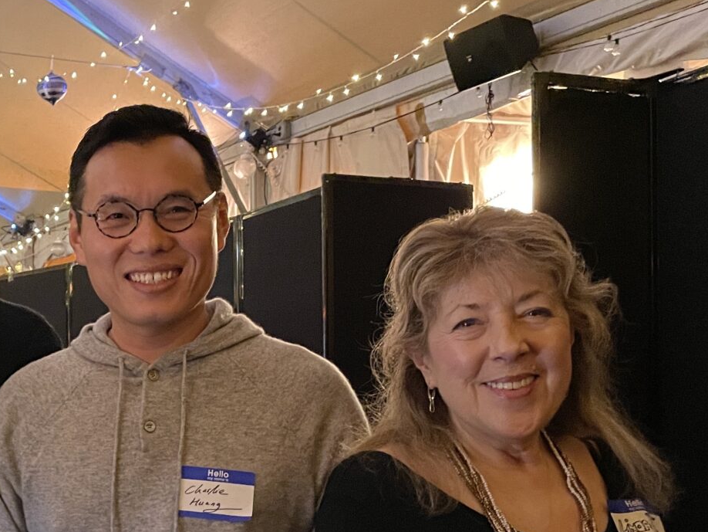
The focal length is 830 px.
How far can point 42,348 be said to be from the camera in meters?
1.63

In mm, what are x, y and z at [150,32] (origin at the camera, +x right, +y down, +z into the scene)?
(-1101, -1261, 4470)

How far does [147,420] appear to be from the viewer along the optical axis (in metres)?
1.26

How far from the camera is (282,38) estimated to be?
4.07 m

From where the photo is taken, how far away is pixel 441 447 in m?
1.25

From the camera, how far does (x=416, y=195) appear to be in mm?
2505

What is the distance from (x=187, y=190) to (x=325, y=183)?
3.50 feet

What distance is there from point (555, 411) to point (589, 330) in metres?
0.16

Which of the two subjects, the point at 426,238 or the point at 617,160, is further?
the point at 617,160

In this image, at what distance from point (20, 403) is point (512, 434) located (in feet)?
2.51

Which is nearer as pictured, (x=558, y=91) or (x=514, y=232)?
(x=514, y=232)

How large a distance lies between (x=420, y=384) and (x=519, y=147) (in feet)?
10.2

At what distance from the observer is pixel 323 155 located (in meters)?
4.61

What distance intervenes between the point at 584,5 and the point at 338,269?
5.18 ft

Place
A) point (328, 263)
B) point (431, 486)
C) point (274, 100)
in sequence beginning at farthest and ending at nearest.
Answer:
point (274, 100) → point (328, 263) → point (431, 486)

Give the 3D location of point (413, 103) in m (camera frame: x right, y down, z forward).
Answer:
(0.28, -0.78, 4.02)

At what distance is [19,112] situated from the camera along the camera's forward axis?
18.8 ft

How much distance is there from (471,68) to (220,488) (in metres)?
2.56

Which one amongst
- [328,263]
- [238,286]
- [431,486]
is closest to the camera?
[431,486]

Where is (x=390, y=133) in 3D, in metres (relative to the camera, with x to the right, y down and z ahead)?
(0.18, -0.66, 4.16)

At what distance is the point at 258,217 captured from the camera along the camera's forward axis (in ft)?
8.83

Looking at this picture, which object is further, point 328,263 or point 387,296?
point 328,263

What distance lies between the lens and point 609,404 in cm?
144
